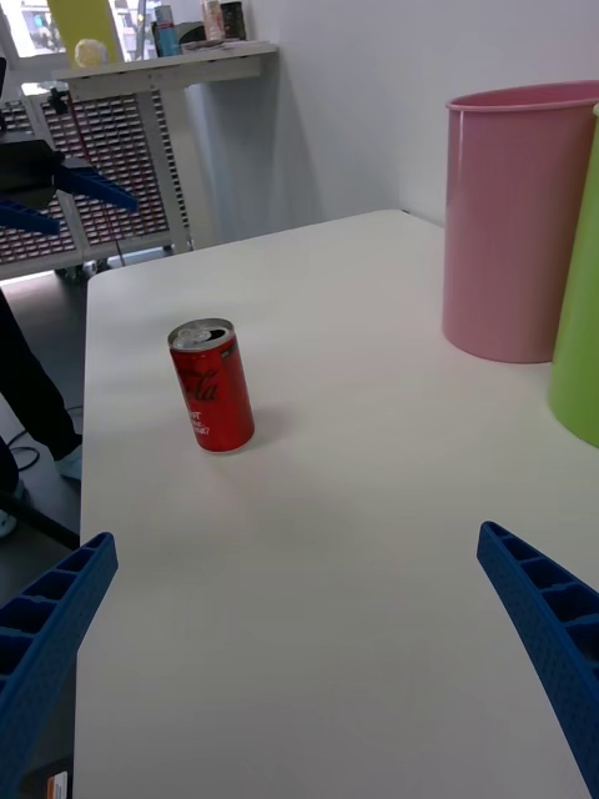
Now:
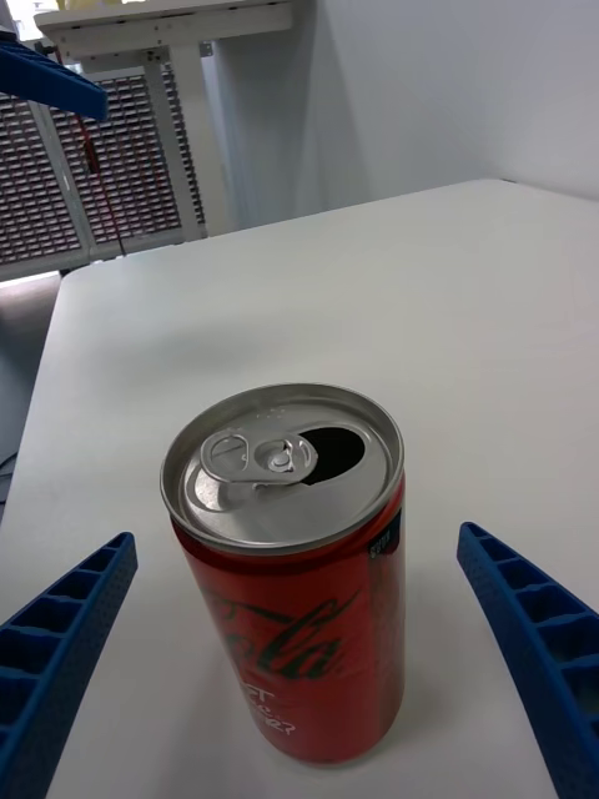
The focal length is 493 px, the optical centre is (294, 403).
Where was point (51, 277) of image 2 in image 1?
[47, 276]
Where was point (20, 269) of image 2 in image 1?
[18, 268]
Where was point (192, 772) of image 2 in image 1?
[176, 460]
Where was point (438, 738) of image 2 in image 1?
[263, 447]
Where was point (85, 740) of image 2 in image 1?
[136, 456]
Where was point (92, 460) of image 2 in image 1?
[126, 375]
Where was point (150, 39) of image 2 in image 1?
[144, 85]
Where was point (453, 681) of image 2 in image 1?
[274, 434]
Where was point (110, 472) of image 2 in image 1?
[135, 379]
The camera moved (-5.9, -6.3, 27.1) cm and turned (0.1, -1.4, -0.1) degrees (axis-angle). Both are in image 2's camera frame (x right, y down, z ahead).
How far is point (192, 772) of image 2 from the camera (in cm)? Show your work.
Match in image 1: (176, 460)
Lens distortion: too large to triangulate
Depth by eye ≈ 14.7 cm
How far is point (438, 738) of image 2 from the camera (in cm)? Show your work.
Match in image 1: (263, 447)
Lens distortion: too large to triangulate
Depth by eye ≈ 14.6 cm
